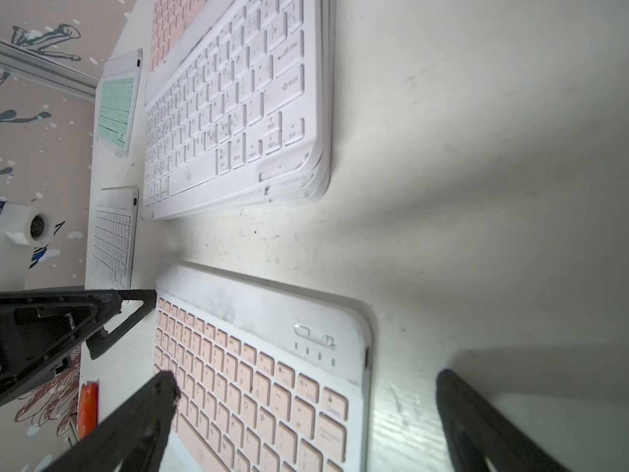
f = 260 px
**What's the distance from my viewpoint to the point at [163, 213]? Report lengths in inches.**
9.9

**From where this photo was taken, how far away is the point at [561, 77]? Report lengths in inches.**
3.3

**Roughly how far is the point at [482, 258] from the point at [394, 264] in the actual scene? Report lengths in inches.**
1.3

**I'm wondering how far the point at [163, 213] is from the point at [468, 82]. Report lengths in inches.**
10.1

